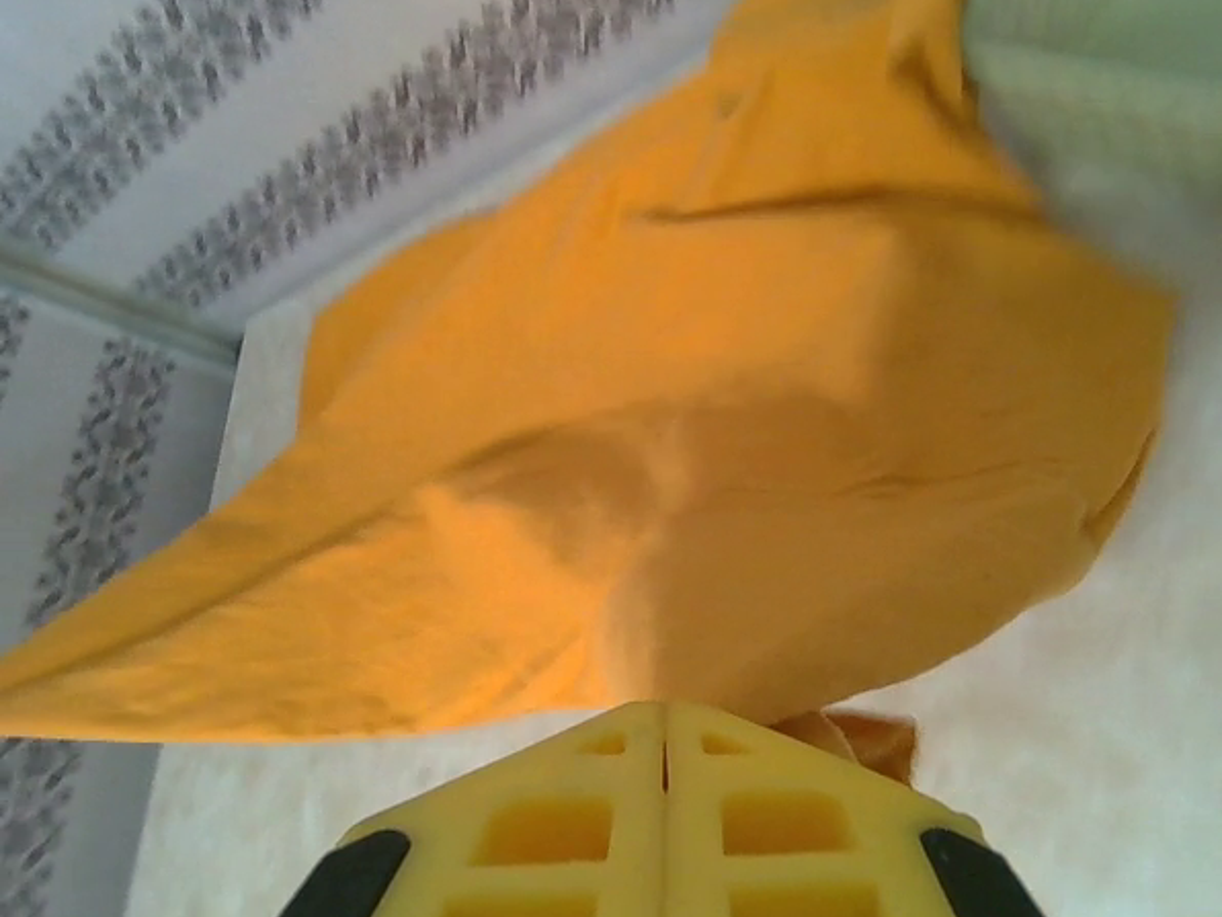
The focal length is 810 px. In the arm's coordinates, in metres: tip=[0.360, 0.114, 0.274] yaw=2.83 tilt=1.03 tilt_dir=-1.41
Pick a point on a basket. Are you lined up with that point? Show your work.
Basket: at (1149, 44)
Where the gripper would land, going straight down: (1105, 776)
Offset right in the image ≈ 0.081 m
Offset up in the image ≈ 0.292 m
Image right, in the arm's axes = (cos(yaw), sin(yaw)) = (cos(2.83), sin(2.83)) = (-0.952, 0.307)
Image up, in the arm's axes = (-sin(yaw), cos(yaw)) = (-0.307, -0.952)
Move = offset right × image right + offset up × image up = 0.081 × (-0.952, 0.307) + 0.292 × (-0.307, -0.952) = (-0.167, -0.253) m
New position = tip + move = (0.360, 0.114) + (-0.167, -0.253) = (0.193, -0.139) m
Distance to move = √((-0.167)² + (-0.253)²) = 0.303 m
Lined up (within 0.02 m)? 0.303 ≥ 0.02, so no
